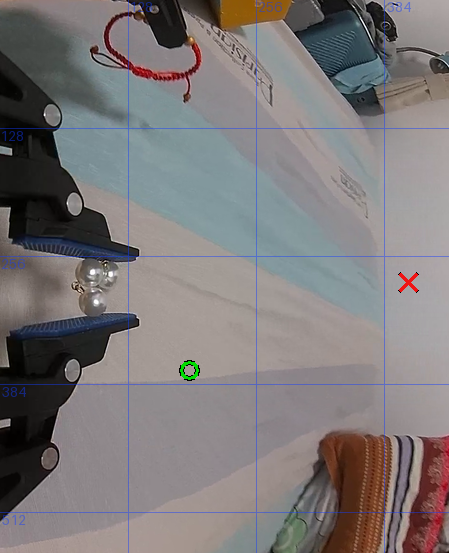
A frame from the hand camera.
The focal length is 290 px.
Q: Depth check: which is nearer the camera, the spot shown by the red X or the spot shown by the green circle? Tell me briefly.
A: The spot shown by the green circle.
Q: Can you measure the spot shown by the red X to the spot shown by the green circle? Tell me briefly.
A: About 93.8 centimeters apart.
